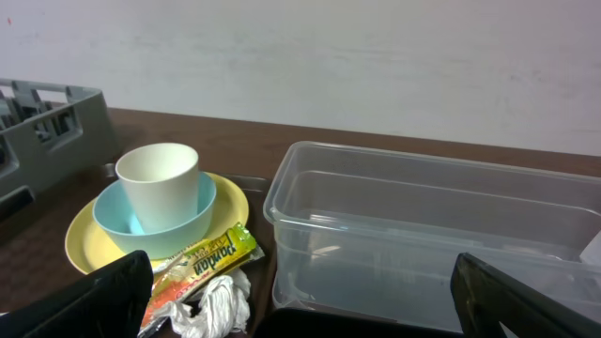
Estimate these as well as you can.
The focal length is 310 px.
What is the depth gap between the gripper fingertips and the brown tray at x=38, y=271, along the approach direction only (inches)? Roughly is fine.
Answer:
around 6 in
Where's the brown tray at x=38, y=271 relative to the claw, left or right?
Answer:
left
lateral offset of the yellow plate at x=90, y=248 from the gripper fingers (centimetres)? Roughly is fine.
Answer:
left 21 cm
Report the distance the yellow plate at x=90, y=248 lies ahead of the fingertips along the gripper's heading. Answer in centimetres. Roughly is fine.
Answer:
around 17 cm
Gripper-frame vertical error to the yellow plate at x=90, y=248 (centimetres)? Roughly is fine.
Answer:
down 13 cm
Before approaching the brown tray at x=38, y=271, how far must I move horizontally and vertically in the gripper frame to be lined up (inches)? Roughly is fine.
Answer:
left 10 in, down 5 in
